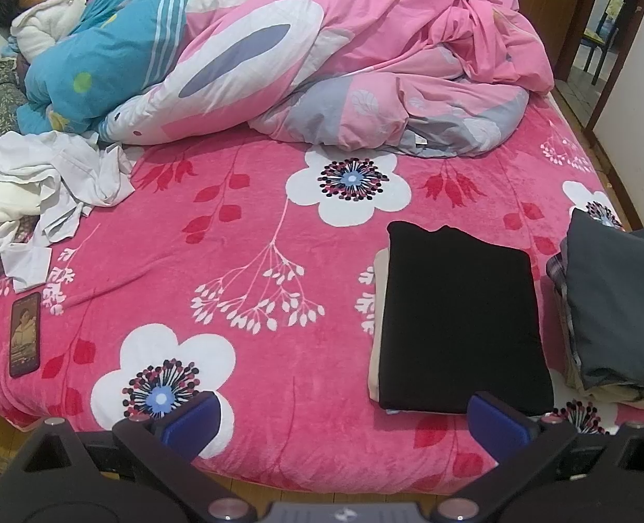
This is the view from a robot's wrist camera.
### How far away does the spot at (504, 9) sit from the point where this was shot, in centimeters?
86.6 centimeters.

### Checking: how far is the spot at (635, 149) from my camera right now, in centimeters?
135.4 centimeters.

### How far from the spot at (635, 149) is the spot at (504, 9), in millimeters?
1101 millimeters.

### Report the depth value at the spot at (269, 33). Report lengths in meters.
0.684 meters.

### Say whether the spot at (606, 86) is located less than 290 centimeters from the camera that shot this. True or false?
True.

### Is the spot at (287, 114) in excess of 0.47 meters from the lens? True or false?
True.

